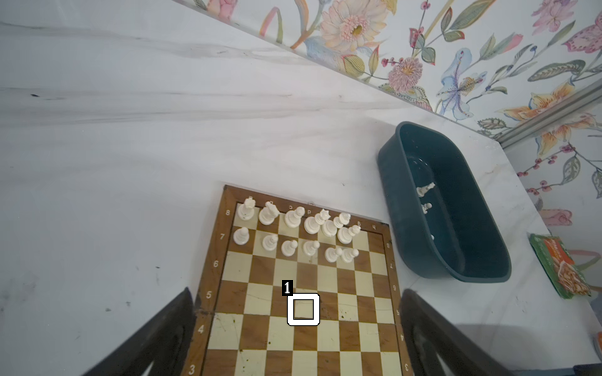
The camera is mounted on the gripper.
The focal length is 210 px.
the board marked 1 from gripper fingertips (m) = 0.14
